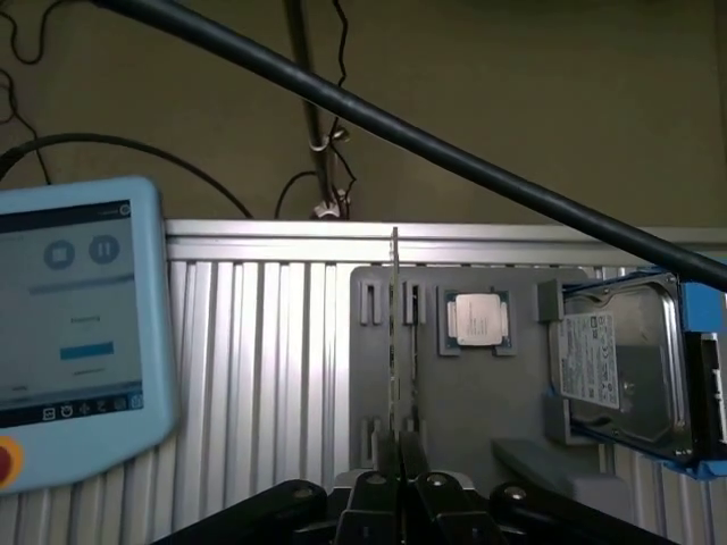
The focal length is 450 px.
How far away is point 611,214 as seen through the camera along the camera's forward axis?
129.0cm

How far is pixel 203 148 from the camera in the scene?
1.286m

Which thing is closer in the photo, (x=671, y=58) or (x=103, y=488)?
(x=103, y=488)

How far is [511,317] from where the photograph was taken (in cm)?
36.8

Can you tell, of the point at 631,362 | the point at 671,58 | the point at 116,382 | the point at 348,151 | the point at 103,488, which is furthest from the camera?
the point at 671,58

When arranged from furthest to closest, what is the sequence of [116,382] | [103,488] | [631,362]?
1. [103,488]
2. [116,382]
3. [631,362]

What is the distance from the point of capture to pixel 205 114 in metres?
1.307

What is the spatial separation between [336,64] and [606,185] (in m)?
0.882

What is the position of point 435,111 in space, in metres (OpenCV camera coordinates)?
(0.218, -0.497, 1.333)

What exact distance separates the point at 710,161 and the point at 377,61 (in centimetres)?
105.0

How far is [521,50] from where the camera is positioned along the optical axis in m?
1.386

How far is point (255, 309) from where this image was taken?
1.253 ft

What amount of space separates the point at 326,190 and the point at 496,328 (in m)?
0.491

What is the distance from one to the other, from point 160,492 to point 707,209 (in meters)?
1.556

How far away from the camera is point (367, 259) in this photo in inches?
15.35

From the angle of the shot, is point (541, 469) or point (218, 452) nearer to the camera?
point (541, 469)

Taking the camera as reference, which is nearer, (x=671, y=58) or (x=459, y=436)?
(x=459, y=436)

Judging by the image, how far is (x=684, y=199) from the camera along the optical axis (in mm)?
1306

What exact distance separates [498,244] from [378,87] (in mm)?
1093

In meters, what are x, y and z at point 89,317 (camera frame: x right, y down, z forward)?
(-0.211, 0.030, 0.342)

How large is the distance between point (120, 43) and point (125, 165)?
0.402m

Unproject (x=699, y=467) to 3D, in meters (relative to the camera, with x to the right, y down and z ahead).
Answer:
(0.167, 0.094, 0.220)

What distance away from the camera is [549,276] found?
0.387m
